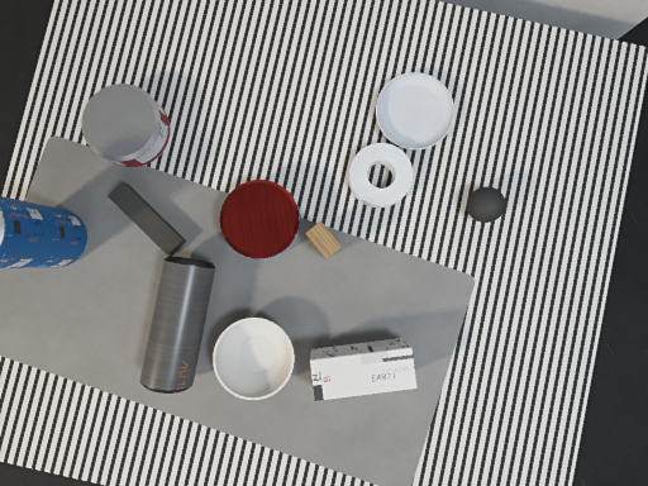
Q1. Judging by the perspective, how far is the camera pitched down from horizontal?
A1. 87 degrees.

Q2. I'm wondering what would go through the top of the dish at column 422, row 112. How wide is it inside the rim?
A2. 8.6 cm.

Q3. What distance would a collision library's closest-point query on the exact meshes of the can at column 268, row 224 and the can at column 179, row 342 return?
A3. 2.7 cm.

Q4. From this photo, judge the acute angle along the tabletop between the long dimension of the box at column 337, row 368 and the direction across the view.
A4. 7 degrees.

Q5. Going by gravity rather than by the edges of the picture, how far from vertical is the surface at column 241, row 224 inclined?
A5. 90 degrees.

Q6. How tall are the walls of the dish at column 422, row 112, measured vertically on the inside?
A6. 1.0 cm.

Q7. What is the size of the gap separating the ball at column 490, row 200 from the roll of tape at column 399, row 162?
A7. 6.5 cm.

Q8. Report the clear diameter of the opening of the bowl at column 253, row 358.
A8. 8.0 cm.

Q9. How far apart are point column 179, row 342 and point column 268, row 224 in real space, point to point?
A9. 14.8 cm.

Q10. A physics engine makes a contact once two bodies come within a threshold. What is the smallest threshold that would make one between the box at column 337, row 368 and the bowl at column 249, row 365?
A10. 1.7 cm.

